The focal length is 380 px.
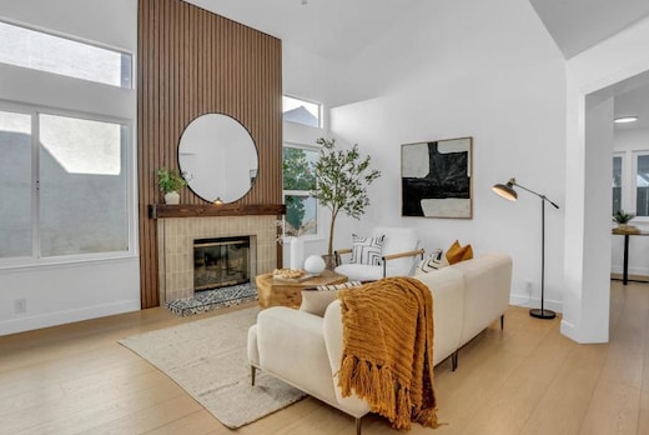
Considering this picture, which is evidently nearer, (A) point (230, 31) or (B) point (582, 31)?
(B) point (582, 31)

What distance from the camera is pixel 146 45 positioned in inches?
169

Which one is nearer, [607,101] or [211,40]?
[607,101]

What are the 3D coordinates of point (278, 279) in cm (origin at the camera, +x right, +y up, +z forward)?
(-44, -60, 377)

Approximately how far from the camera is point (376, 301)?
1.90 m

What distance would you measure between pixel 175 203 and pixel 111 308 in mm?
1288

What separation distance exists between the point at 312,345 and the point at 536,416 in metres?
1.35

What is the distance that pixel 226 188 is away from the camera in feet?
16.7

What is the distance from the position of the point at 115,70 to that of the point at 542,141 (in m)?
4.72

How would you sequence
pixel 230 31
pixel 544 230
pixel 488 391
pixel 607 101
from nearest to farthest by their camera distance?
pixel 488 391 < pixel 607 101 < pixel 544 230 < pixel 230 31

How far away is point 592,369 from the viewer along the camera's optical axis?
9.08ft

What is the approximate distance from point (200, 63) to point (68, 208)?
227 centimetres

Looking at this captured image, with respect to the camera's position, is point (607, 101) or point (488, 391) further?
point (607, 101)

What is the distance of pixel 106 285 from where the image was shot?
4065mm

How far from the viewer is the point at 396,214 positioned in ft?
18.4

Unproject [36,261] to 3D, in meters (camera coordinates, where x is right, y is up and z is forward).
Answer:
(-2.72, -0.42, 3.66)

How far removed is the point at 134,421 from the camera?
215 cm

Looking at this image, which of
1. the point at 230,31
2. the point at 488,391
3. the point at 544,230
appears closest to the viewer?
the point at 488,391

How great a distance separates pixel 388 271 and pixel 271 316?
8.83 ft

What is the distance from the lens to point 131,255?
423cm

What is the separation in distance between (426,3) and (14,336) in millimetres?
6144

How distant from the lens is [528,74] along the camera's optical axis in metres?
4.29

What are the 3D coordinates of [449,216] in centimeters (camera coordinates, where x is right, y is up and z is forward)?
(164, 1, 501)
